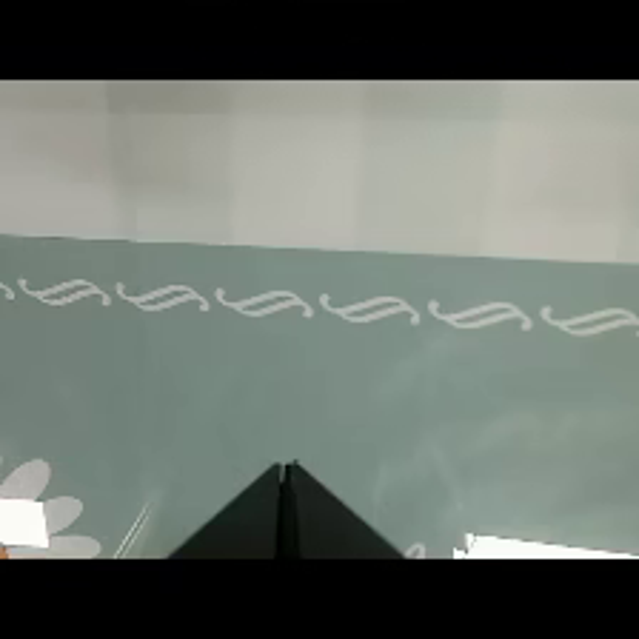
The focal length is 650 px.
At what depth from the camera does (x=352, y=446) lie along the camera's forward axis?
10.08 inches

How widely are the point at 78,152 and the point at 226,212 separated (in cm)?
5.6

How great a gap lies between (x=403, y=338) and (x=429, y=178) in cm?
5.7

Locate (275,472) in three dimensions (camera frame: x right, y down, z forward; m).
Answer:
(-0.001, 0.034, 0.190)

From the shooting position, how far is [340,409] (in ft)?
0.83

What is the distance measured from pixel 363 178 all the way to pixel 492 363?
3.23 inches

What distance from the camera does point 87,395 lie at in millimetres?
263

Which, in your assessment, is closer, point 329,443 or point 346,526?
point 346,526

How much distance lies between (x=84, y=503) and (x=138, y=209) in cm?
12.9

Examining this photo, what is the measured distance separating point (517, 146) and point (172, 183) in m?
0.12

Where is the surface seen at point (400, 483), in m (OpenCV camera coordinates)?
(0.049, 0.051, 0.259)

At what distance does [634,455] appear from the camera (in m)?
0.24

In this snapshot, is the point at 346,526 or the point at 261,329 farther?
the point at 261,329

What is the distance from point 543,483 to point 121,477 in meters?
0.17

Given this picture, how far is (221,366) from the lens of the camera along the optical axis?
9.94 inches

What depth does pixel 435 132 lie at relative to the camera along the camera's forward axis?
0.22m

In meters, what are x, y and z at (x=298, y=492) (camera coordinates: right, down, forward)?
(0.005, 0.036, 0.170)

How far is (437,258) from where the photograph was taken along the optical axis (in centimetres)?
23.0

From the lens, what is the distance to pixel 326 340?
0.24 meters

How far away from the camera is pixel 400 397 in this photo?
248 millimetres

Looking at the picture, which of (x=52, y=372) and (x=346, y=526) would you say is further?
(x=52, y=372)
